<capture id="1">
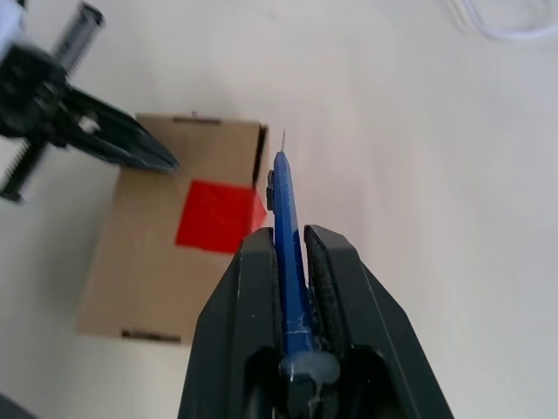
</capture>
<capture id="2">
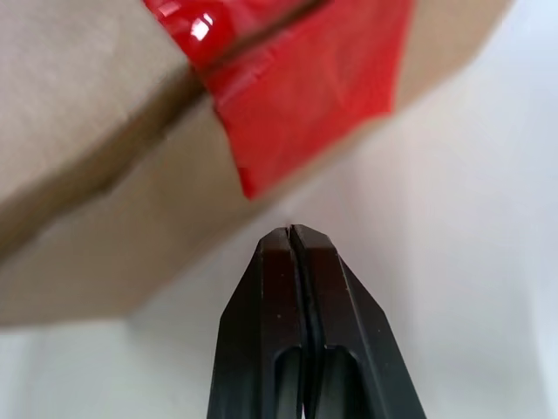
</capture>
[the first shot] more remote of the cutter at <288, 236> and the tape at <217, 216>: the tape
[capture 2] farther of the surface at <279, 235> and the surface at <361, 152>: the surface at <361, 152>
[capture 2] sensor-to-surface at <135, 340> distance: 9.8 centimetres
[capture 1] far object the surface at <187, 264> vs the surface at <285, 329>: the surface at <187, 264>
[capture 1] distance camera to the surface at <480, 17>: 35.3 centimetres
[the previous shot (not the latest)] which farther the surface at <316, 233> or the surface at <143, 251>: the surface at <143, 251>
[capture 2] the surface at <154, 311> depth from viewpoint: 9.7 centimetres
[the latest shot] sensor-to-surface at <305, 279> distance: 6.8 centimetres
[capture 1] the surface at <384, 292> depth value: 6.7 centimetres
